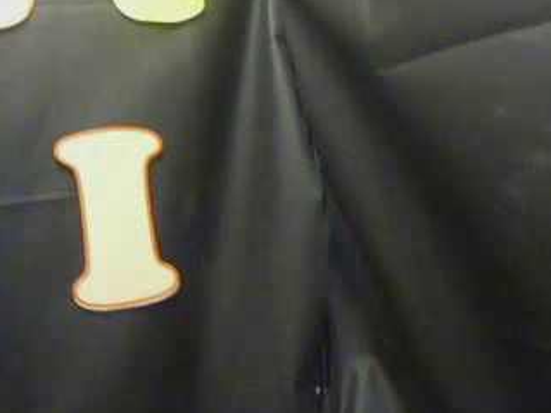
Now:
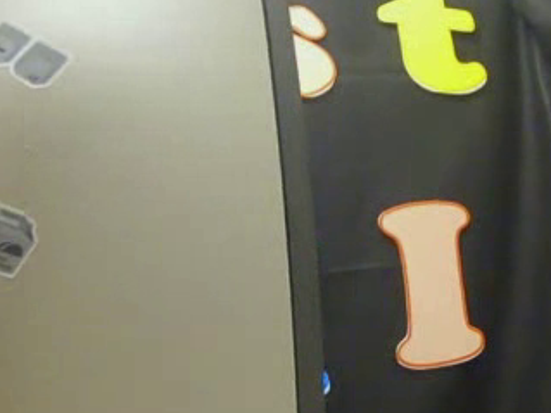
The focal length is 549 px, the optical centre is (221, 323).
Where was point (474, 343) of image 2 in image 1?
[166, 279]
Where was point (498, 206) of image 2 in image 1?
[204, 135]
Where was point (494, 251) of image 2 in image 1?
[198, 182]
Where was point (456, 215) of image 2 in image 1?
[146, 142]
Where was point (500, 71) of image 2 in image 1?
[224, 2]
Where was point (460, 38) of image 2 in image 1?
out of view
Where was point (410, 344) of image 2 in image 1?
[88, 282]
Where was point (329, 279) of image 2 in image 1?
out of view
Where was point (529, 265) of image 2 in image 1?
[235, 197]
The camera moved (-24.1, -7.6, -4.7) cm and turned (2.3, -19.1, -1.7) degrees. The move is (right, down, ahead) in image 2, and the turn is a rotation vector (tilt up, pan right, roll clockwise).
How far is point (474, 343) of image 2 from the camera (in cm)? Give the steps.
Match in image 1: (166, 279)
Lens distortion: too large to triangulate
Estimated depth ≈ 88.9 cm
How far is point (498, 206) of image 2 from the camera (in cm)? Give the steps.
Match in image 1: (204, 135)
Lens distortion: too large to triangulate
Estimated depth ≈ 88.9 cm
